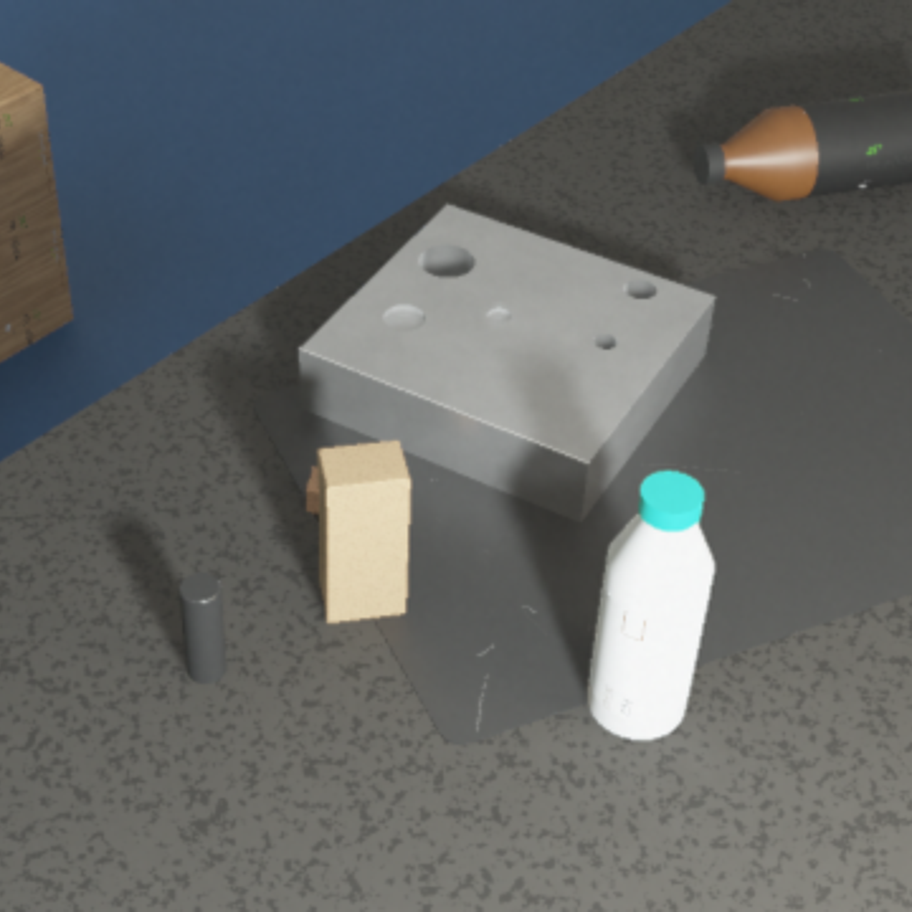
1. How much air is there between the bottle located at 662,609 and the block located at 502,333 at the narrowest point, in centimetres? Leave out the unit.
11.3
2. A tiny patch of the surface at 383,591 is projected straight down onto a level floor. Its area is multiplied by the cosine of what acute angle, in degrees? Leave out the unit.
90
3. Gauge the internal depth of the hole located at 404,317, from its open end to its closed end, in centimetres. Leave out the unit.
0.3
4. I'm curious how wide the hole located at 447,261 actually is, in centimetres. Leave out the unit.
3.8
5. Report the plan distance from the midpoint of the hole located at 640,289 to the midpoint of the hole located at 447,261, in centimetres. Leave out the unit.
13.0
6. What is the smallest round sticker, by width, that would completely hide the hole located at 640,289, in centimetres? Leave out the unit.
2.1
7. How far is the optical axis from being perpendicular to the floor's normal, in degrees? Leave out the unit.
42
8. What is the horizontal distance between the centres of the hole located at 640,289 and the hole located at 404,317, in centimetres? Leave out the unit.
15.9
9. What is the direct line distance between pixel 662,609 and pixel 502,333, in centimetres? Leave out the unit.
29.7
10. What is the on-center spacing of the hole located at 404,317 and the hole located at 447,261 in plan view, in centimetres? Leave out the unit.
6.9
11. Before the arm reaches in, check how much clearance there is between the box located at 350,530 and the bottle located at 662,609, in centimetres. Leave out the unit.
11.3
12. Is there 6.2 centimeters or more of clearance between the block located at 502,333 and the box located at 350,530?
Yes.
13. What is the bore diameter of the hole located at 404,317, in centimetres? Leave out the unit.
2.7
